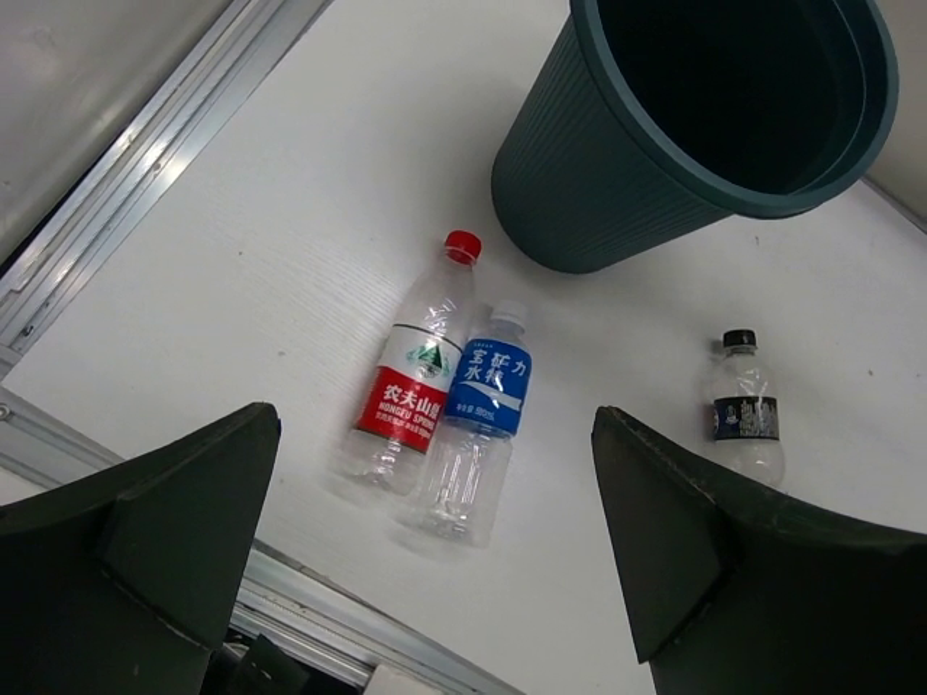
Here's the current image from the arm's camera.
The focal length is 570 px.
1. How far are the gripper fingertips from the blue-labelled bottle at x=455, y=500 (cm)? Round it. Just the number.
36
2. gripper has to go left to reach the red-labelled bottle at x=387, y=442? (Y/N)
Y.
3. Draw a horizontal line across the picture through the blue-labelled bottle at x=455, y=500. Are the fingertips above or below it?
Above.
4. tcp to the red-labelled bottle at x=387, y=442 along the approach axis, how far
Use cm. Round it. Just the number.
14
